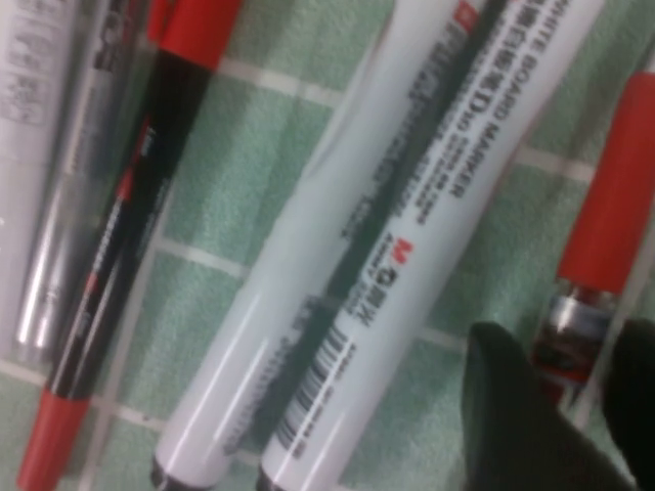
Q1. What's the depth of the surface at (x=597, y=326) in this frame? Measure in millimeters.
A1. 117

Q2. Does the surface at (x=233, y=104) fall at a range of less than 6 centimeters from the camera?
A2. No

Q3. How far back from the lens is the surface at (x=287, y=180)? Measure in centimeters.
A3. 13.6

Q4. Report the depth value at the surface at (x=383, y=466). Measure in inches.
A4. 5.5

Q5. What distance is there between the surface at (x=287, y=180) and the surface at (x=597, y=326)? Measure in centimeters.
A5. 6.9

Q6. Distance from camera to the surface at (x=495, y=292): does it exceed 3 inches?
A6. Yes

